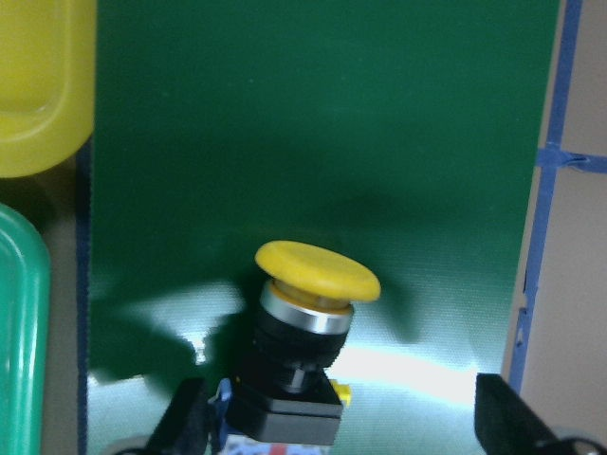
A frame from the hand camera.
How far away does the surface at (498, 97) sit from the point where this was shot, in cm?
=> 15.3 centimetres
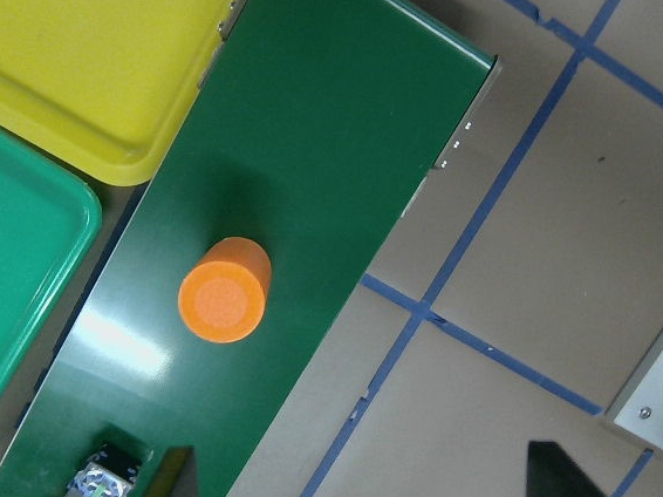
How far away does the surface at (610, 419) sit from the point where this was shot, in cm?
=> 47.5 centimetres
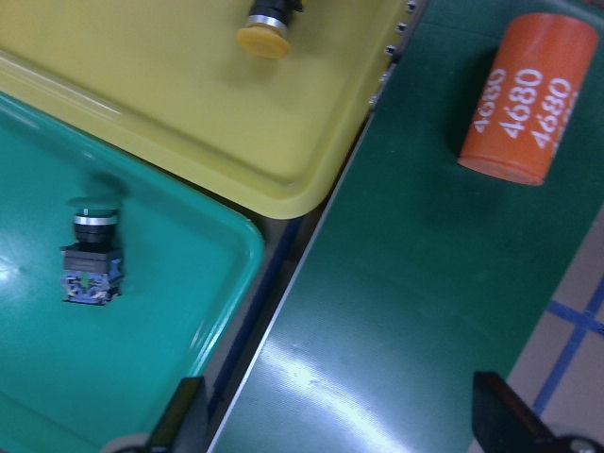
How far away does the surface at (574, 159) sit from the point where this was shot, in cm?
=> 26.0 centimetres
